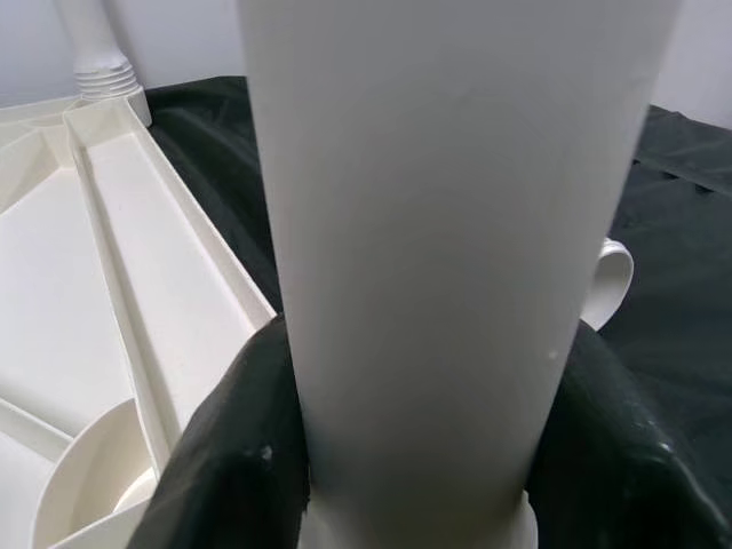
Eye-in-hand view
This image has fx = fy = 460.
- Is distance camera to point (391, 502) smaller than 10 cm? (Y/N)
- Y
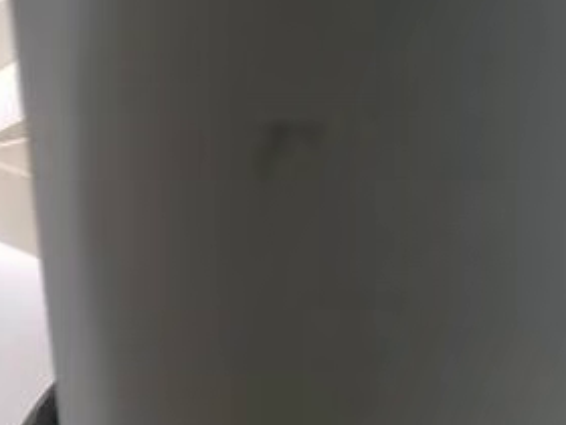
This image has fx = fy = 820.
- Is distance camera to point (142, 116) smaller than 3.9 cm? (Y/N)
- N
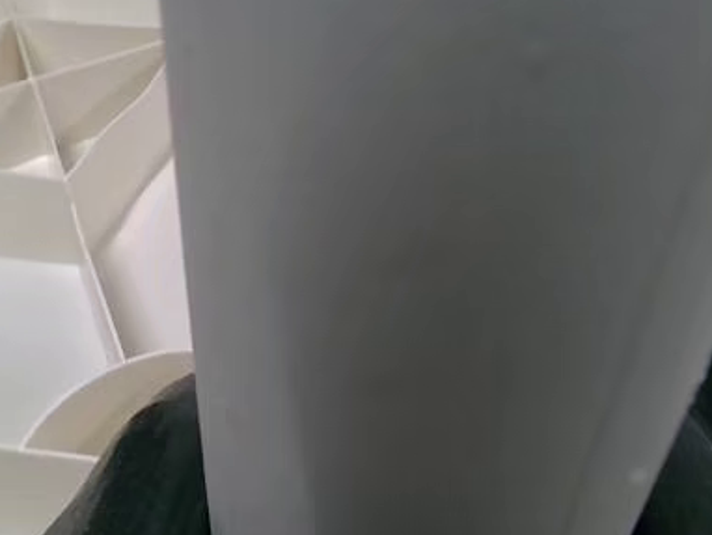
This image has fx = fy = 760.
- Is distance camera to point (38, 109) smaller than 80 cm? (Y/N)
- Y
